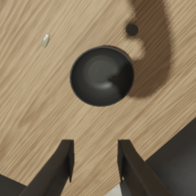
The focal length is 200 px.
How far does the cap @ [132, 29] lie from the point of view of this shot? 41.8 cm
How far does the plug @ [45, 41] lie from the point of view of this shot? 42.5 cm
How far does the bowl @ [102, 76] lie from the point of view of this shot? 47.5 cm
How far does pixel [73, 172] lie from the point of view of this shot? 61.2 cm
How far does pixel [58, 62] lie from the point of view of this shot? 45.4 cm
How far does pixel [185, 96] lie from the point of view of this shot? 52.3 cm
